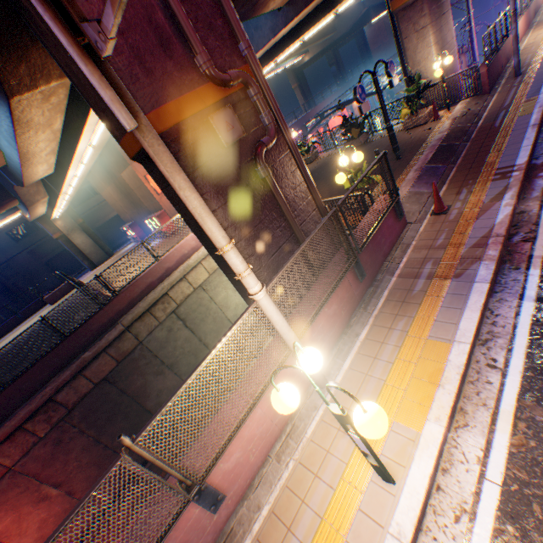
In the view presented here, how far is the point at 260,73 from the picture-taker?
544cm

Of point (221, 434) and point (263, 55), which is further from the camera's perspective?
point (263, 55)

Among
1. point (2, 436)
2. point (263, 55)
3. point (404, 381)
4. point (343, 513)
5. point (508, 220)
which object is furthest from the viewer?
point (263, 55)

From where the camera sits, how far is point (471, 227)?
6.11 metres

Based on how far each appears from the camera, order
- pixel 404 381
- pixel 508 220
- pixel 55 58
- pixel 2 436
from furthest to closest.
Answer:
pixel 2 436, pixel 508 220, pixel 55 58, pixel 404 381

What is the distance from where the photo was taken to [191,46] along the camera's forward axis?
461 cm

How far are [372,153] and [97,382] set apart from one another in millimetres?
16322

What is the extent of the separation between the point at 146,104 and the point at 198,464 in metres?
5.31

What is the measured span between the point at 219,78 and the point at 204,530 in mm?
7073

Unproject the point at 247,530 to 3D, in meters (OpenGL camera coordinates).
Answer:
(-0.33, -3.57, -3.73)

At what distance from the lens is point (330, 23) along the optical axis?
1539 inches

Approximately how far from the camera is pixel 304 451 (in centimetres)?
418

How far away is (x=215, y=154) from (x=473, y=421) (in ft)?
19.3

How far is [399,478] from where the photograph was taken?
3.37 m

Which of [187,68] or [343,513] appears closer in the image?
[343,513]

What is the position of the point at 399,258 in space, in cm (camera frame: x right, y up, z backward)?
(306, 32, -650)

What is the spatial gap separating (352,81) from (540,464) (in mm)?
54016

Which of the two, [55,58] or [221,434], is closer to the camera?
[221,434]

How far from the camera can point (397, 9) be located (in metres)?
11.9

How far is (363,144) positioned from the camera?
1505cm

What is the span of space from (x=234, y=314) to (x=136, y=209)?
1617cm

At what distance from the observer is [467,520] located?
2.97 m

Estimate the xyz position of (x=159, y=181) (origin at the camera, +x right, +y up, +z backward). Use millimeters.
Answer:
(-2294, 1858, -5582)
